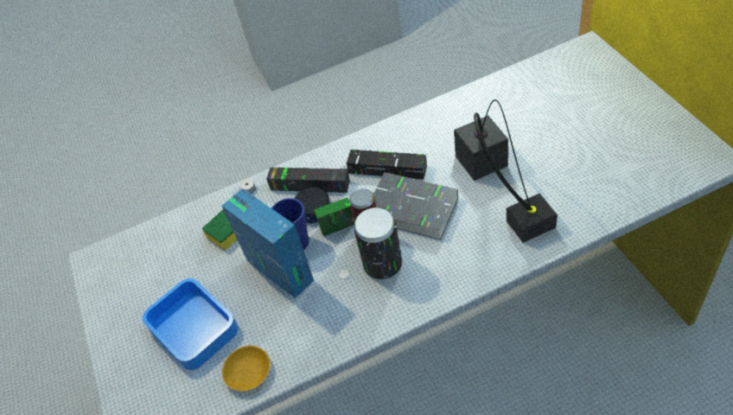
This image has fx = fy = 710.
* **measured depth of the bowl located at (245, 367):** 1.4 m
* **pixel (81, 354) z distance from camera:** 2.3 m
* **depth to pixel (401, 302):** 1.5 m
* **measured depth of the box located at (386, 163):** 1.6 m
